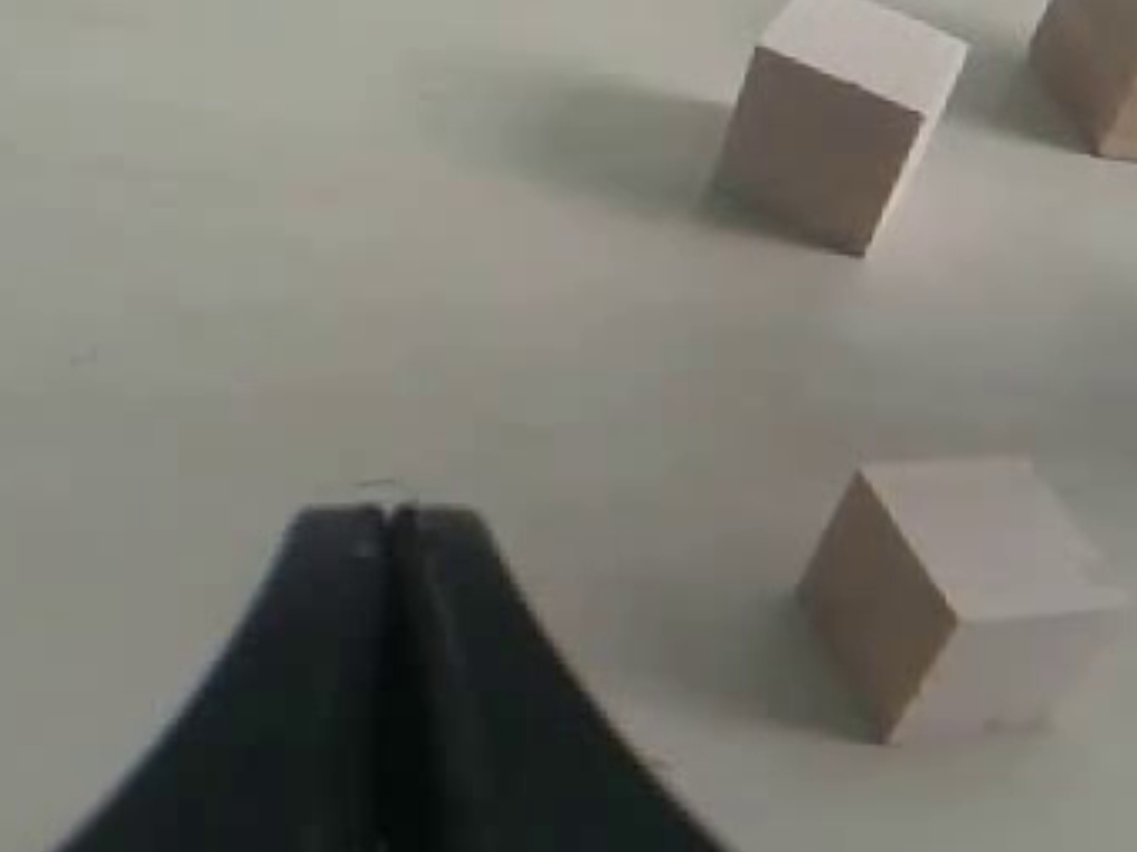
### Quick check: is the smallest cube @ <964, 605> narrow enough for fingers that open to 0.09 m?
Yes.

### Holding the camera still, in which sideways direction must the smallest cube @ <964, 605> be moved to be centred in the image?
Left.

